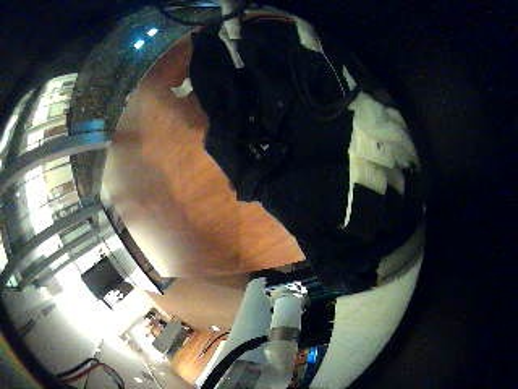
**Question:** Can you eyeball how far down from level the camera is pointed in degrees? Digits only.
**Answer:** 74

